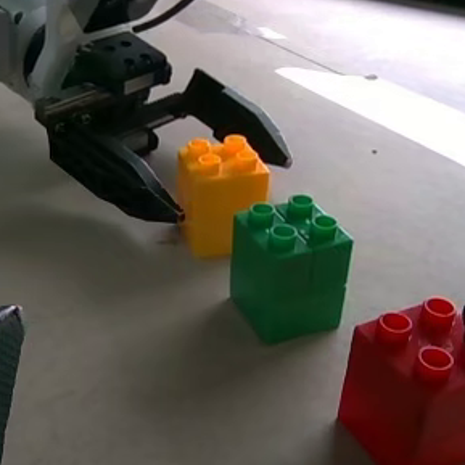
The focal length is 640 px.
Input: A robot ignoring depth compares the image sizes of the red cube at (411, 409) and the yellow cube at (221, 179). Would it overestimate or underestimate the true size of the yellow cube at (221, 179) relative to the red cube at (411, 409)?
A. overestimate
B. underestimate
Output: B.
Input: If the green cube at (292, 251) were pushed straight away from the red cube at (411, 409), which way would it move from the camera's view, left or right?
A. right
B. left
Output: B.
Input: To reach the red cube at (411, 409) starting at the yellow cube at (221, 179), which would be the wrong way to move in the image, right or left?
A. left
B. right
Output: A.
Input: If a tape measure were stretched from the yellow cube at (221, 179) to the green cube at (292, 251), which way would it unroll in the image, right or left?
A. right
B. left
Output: A.
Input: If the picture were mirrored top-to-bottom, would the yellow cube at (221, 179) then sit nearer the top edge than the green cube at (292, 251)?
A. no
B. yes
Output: A.
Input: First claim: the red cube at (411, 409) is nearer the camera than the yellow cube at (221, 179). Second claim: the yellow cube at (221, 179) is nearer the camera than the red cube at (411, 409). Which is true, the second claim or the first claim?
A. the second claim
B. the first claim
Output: B.
